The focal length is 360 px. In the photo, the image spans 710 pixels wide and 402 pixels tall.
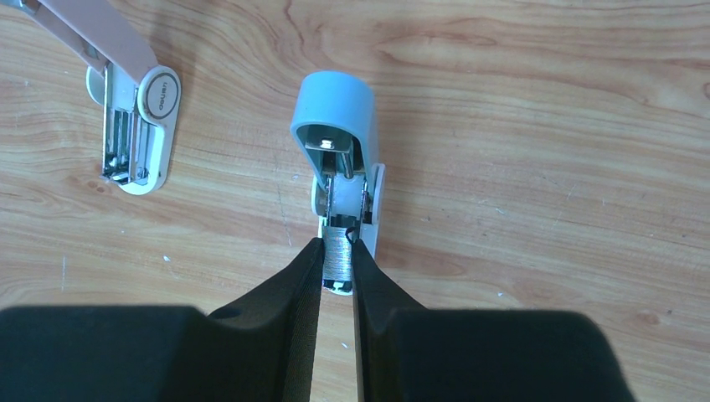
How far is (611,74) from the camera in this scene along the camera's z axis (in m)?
0.140

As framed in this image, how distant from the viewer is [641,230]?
0.151 m

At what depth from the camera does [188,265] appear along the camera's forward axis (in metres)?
0.193

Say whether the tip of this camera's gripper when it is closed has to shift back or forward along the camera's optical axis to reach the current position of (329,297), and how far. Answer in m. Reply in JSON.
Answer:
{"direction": "forward", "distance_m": 0.034}

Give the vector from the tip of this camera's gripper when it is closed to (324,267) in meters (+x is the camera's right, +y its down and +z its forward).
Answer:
(-0.005, 0.009, -0.001)

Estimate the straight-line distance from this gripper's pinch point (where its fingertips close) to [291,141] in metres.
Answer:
0.055

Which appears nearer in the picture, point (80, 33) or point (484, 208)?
point (80, 33)

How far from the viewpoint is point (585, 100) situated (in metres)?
0.143

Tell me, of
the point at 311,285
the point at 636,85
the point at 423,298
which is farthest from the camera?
the point at 423,298

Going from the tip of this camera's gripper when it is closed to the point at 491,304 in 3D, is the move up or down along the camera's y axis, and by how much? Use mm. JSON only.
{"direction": "down", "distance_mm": 30}

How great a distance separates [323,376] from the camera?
0.196 metres

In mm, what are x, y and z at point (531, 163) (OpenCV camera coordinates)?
(76, -15, 152)

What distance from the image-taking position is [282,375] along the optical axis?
0.201 feet

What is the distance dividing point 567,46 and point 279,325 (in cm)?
14.9

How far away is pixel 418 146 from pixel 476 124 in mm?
26

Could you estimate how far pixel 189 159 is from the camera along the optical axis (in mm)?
179

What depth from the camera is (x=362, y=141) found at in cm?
10.0

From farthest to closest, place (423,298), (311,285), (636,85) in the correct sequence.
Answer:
(423,298), (636,85), (311,285)

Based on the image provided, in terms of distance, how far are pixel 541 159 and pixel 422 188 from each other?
0.167ft

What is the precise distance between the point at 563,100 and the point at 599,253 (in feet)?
0.224

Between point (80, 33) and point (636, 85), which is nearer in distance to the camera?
point (80, 33)

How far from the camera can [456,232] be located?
16.4 cm

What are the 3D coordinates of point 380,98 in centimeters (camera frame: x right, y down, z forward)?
(1.2, -4.4, 15.7)

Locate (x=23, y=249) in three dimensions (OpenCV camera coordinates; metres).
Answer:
(-0.194, 0.030, 0.211)

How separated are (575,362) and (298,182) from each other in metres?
0.150

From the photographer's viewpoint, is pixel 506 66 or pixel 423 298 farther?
pixel 423 298

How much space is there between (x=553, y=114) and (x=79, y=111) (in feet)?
0.741
